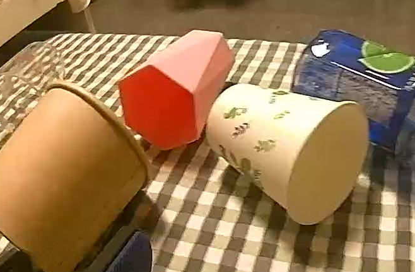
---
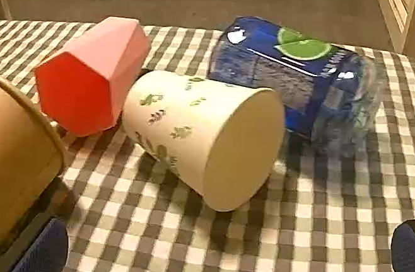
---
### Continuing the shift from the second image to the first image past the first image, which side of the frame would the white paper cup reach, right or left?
right

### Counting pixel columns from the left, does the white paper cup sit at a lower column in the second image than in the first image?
yes

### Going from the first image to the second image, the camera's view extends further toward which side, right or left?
right

